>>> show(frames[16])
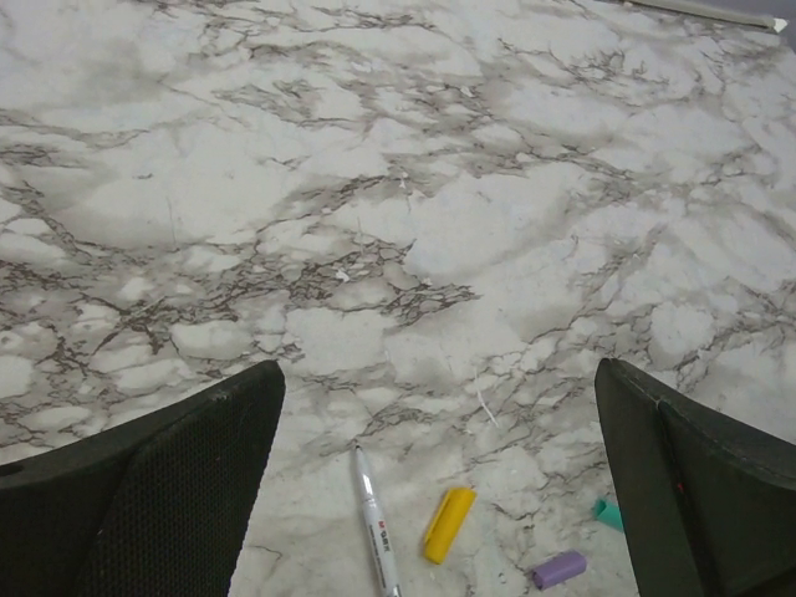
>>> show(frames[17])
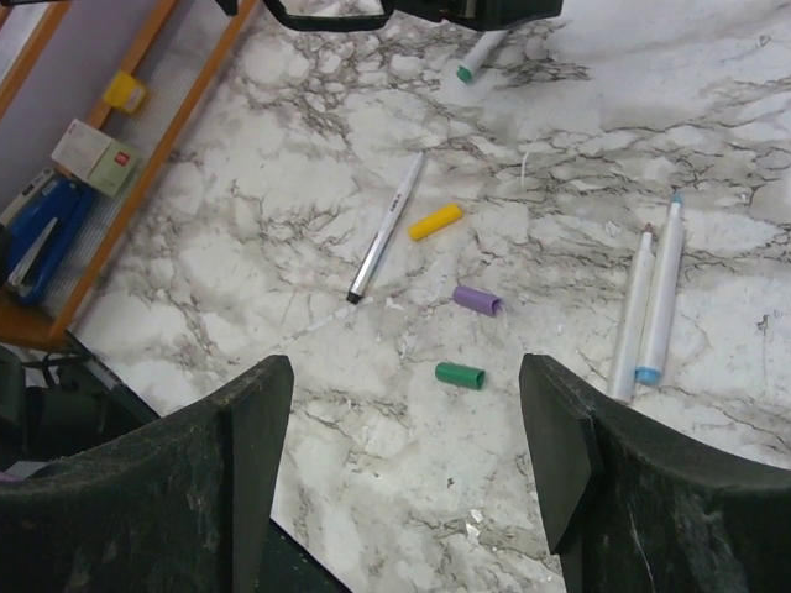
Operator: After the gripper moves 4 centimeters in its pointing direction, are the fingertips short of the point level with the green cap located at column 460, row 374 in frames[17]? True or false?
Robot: true
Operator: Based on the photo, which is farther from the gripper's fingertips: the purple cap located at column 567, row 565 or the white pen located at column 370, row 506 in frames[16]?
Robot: the purple cap
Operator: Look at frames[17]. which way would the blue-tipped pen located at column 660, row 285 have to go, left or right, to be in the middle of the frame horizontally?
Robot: left
